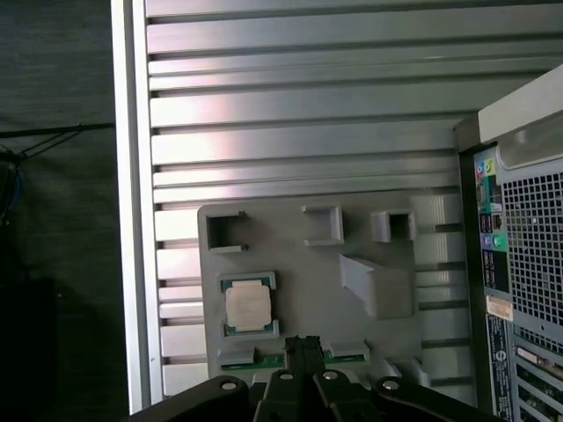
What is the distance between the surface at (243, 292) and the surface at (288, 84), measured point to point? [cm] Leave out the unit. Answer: 21.9
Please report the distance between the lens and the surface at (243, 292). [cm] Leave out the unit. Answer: 33.9
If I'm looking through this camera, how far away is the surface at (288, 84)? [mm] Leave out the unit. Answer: 368
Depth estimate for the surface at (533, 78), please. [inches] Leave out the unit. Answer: 14.5
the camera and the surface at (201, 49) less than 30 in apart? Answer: yes
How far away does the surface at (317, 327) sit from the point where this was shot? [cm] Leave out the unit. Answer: 35.3
